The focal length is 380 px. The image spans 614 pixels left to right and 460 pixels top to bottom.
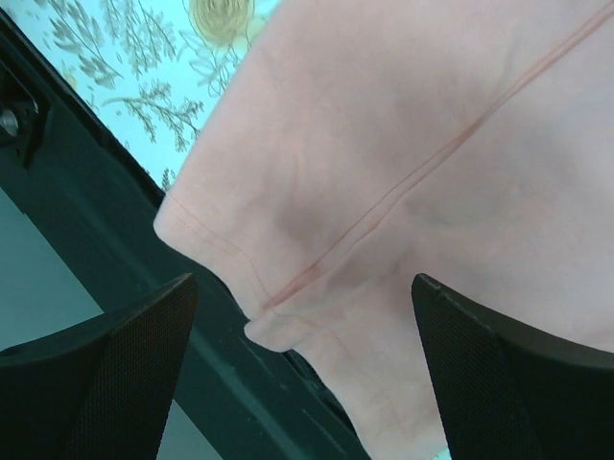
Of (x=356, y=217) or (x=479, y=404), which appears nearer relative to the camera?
(x=479, y=404)

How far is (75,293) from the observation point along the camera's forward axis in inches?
12.96

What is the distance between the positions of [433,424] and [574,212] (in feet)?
0.42

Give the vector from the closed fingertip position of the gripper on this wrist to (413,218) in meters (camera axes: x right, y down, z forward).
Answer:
(0.051, -0.027, 0.025)

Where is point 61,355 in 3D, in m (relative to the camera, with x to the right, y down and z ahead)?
(-0.047, 0.023, 0.071)

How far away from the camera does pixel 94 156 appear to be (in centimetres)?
27.0

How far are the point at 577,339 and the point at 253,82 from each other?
190 mm

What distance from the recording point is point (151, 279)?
0.28 meters

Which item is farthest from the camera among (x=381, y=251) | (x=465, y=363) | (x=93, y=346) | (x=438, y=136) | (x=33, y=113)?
(x=33, y=113)

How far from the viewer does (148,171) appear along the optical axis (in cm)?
24.8

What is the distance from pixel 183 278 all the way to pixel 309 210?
8.3 cm

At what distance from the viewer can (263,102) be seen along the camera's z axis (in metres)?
0.19

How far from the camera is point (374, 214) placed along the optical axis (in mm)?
183

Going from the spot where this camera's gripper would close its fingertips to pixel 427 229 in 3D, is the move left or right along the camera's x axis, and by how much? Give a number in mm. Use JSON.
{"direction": "right", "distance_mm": 57}

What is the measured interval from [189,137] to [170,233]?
2.33 inches

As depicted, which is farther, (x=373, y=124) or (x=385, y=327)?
(x=385, y=327)

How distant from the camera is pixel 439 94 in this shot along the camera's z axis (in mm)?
157

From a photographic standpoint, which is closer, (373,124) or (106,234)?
(373,124)

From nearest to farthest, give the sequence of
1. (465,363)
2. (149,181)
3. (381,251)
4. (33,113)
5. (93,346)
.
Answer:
1. (93,346)
2. (465,363)
3. (381,251)
4. (149,181)
5. (33,113)

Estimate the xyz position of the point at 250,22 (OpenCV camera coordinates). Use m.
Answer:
(-0.028, -0.106, 0.188)

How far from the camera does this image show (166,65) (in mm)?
219

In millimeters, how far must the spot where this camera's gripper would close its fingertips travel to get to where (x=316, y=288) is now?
61

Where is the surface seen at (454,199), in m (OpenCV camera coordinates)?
(0.064, -0.015, 0.165)

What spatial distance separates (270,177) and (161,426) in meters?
0.13

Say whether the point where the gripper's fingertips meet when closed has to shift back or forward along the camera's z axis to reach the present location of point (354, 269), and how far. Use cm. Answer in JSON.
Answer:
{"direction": "forward", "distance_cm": 4.7}

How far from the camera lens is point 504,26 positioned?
14.0cm

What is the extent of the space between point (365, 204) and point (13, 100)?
283 millimetres
